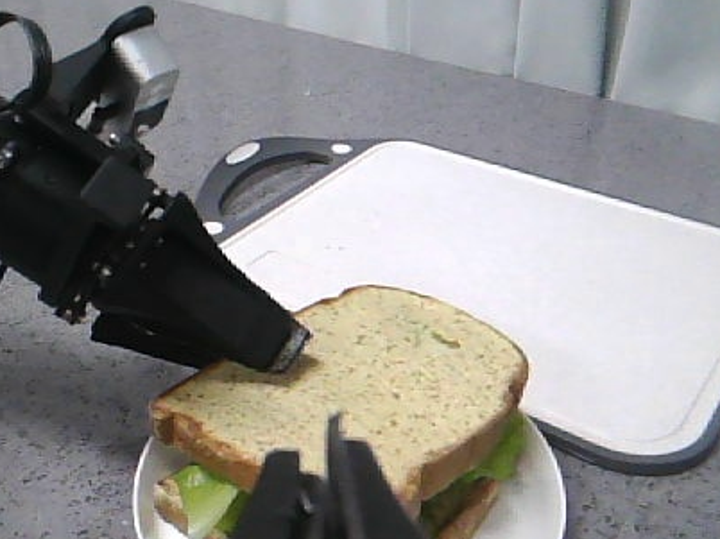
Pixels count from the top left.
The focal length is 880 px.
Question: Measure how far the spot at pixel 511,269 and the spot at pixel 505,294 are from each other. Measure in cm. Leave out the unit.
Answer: 2.7

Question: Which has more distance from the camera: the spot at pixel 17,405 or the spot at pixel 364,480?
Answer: spot at pixel 17,405

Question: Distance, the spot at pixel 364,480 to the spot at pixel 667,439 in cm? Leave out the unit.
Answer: 35.8

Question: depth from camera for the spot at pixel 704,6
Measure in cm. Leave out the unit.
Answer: 72.0

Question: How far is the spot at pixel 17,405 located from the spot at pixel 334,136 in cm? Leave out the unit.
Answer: 36.3

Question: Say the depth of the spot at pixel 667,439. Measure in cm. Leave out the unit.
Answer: 42.5

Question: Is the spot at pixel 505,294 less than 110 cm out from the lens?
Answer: yes

